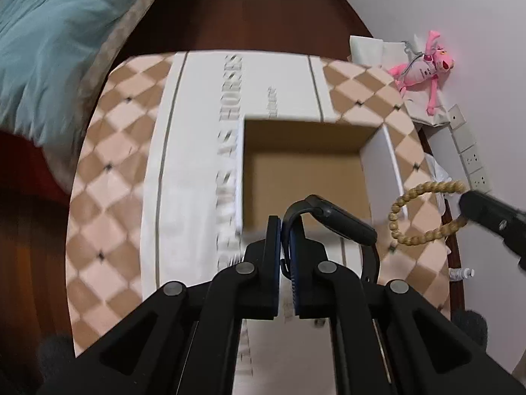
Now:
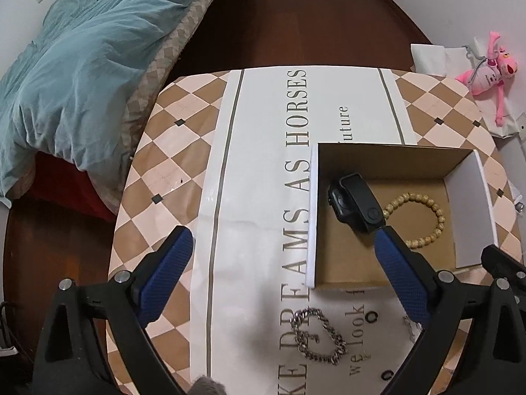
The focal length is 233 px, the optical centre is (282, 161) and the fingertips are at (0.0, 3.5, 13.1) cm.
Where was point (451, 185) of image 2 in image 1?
[364, 157]
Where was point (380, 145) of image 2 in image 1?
[298, 121]
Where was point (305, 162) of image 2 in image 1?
[235, 134]
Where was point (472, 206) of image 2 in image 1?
[383, 174]
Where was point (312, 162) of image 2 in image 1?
[238, 132]
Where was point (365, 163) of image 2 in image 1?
[286, 136]
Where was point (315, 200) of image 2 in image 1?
[240, 163]
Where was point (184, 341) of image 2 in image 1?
[137, 295]
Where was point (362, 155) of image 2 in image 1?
[283, 129]
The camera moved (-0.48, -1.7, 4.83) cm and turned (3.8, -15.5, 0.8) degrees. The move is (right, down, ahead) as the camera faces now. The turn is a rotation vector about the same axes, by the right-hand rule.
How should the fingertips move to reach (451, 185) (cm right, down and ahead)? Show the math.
Match in image 1: (364, 157)
Lens distortion: too large to triangulate
Estimated depth ≈ 21.9 cm
Right of the camera ≈ 19.8 cm
Down from the camera ≈ 2.8 cm
From the fingertips = (right, down, depth) - fingertips = (19.8, 2.8, 21.9) - (0.0, 3.5, 13.1) = (19.8, -0.7, 8.8) cm
Between the fingers? no
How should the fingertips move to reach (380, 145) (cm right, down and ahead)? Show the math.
Match in image 1: (298, 121)
Lens distortion: too large to triangulate
Estimated depth ≈ 19.2 cm
Right of the camera ≈ 8.7 cm
Down from the camera ≈ -1.4 cm
From the fingertips = (right, down, depth) - fingertips = (8.7, -1.4, 19.2) - (0.0, 3.5, 13.1) = (8.7, -4.9, 6.1) cm
Between the fingers? no
